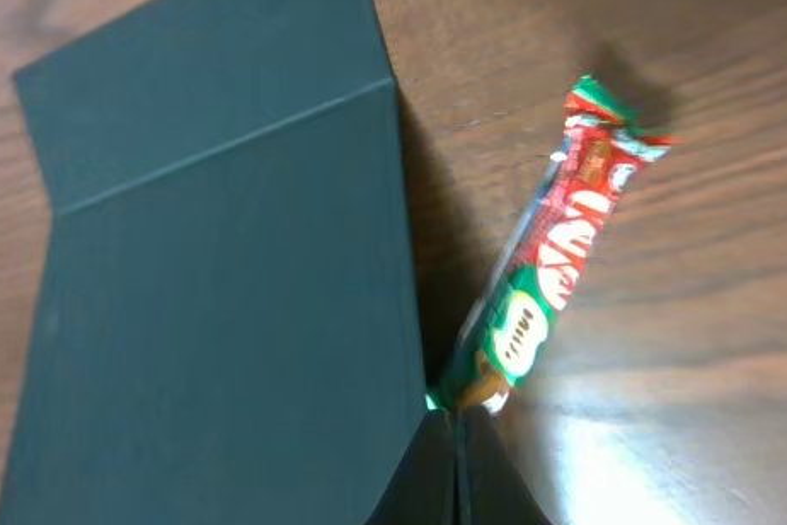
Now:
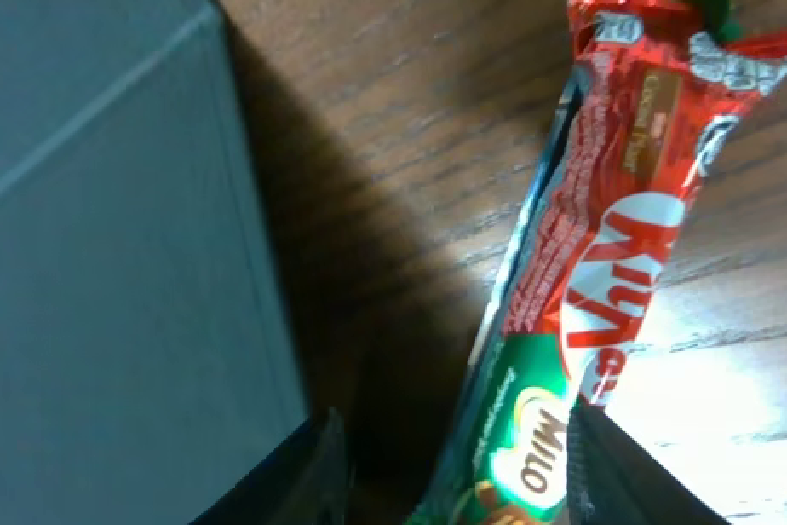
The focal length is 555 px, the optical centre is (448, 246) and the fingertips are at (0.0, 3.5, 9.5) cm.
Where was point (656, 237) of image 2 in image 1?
[594, 216]
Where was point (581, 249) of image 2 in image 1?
[557, 217]
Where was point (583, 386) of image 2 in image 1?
[549, 295]
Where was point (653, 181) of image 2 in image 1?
[594, 187]
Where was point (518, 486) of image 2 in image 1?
[502, 356]
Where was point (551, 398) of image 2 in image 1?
[531, 301]
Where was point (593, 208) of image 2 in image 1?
[566, 197]
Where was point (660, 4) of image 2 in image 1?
[606, 114]
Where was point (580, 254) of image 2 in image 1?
[556, 220]
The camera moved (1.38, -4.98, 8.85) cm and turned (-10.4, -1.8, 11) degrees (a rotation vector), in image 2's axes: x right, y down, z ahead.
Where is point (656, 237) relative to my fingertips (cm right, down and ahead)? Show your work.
Match in image 1: (594, 216)
Lens distortion: small
With the camera's turn undone = (594, 216) rotated by (10.4, 1.8, -11) degrees = (599, 82)
Disparity in y = 82 − 237 = -155 px
Pixels from centre = 82 − 246 = -164 px
Depth = (focal length × move down − pixels from centre × move ahead) / disparity = (555 × (-4.98) − (-164) × 8.85) / (-155) = (-2763.9 − (-1451.4)) / (-155) = -1312.5 / (-155) = 8.5 cm
Right of the camera = (x − centre x) × depth / focal length = (656 − 448) × 8.5 / 555 = 3.2 cm
Down from the camera = (y − centre y) × depth / focal length = (237 − 246) × 8.5 / 555 = -0.1 cm
Offset = (right, down, depth) − fingertips = (3.2, -0.1, 8.5) − (0.0, 3.5, 9.5) = (3.2, -3.6, -1.0) cm
Between the fingers? no
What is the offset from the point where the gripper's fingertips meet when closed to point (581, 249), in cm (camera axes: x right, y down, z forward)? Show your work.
Match in image 1: (557, 217)
Lens distortion: small
With the camera's turn undone = (557, 217) rotated by (10.4, 1.8, -11) degrees = (561, 91)
Disparity in y = 91 − 249 = -158 px
Pixels from centre = 91 − 246 = -155 px
Depth = (focal length × move down − pixels from centre × move ahead) / disparity = (555 × (-4.98) − (-155) × 8.85) / (-158) = (-2763.9 − (-1371.75)) / (-158) = -1392.15 / (-158) = 8.8 cm
Right of the camera = (x − centre x) × depth / focal length = (581 − 448) × 8.8 / 555 = 2.1 cm
Down from the camera = (y − centre y) × depth / focal length = (249 − 246) × 8.8 / 555 = 0.0 cm
Offset = (right, down, depth) − fingertips = (2.1, 0.0, 8.8) − (0.0, 3.5, 9.5) = (2.1, -3.5, -0.7) cm
Between the fingers? no
